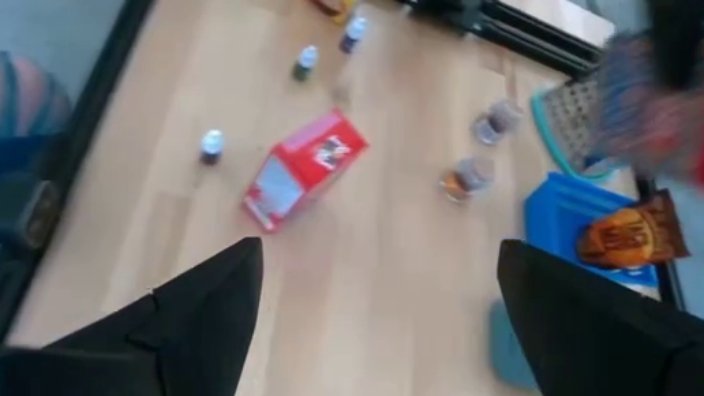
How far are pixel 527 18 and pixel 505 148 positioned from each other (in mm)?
253

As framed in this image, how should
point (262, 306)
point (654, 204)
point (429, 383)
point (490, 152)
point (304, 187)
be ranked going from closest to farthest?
point (304, 187) < point (262, 306) < point (429, 383) < point (654, 204) < point (490, 152)

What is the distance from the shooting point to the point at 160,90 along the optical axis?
1.426ft

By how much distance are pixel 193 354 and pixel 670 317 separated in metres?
0.074

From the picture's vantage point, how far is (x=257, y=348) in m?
0.384

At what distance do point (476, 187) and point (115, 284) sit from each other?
1.210 feet

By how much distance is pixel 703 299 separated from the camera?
1996 millimetres

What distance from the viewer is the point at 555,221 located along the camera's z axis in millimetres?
510

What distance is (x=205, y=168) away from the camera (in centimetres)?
42.4

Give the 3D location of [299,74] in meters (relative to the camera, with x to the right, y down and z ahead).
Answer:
(-0.060, -0.140, 0.499)

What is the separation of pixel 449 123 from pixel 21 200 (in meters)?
0.459

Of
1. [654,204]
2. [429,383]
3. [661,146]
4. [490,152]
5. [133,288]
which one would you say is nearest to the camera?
[661,146]

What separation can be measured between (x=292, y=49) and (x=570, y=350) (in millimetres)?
495

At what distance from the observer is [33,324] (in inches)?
12.90

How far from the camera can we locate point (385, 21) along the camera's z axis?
600 mm

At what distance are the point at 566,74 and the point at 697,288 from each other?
1.863 meters

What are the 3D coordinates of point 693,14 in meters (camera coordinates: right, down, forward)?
(0.127, -0.068, 0.163)

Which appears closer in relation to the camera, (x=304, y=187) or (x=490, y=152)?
(x=304, y=187)

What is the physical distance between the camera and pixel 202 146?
0.431m

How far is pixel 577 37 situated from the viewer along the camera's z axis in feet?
2.424

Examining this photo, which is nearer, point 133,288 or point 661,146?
point 661,146

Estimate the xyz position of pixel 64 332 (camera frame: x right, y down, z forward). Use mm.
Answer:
(-218, 102, 334)

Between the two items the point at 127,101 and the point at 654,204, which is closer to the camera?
the point at 127,101
